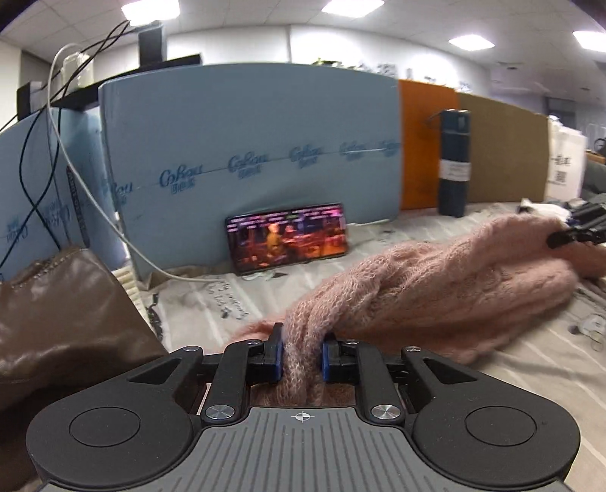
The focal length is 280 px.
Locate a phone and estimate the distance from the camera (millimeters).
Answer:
(288, 238), 365 millimeters

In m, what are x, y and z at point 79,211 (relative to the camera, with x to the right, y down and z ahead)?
(-0.304, -0.065, 0.287)

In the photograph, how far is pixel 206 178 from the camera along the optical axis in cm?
31.8

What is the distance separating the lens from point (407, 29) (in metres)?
3.044

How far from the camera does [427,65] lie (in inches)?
146.57

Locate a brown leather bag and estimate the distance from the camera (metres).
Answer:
(64, 310), 0.155 metres

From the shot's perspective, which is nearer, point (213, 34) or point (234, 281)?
point (234, 281)

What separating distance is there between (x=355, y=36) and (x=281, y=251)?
4.588 m

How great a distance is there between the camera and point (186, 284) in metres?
0.308

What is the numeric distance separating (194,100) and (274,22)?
4106 mm

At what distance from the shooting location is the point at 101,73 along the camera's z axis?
238.2 centimetres

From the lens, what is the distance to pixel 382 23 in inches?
115.96

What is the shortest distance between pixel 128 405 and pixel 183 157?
301mm

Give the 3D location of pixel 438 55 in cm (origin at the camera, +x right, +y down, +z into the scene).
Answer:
(240.1, -368.7, 368.2)

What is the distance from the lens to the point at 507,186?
0.616 m

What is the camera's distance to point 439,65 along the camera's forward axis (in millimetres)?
3764

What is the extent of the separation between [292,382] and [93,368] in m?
0.135

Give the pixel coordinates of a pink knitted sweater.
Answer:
(447, 288)

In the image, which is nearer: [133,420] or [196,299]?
[133,420]
